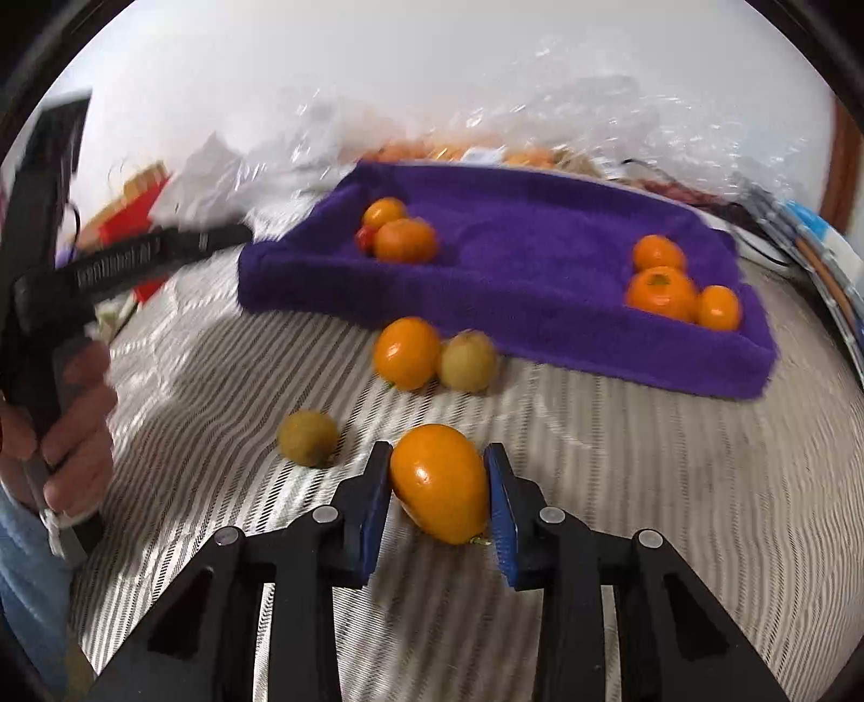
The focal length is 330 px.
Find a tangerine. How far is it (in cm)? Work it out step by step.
Pixel: (436, 468)
Opposite edges: (401, 504), (483, 464)
Size in the image = sqrt((483 - 401)**2 + (504 - 464)**2) = 91 px
Actual size ~ 2.9 cm
Depth = focal length * actual size / size in the image = 330 * 2.9 / 91 = 10.5 cm
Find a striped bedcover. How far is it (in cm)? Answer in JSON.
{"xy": [421, 637], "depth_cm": 8.6}
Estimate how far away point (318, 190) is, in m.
0.36
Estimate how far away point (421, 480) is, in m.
0.10
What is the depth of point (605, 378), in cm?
15.5
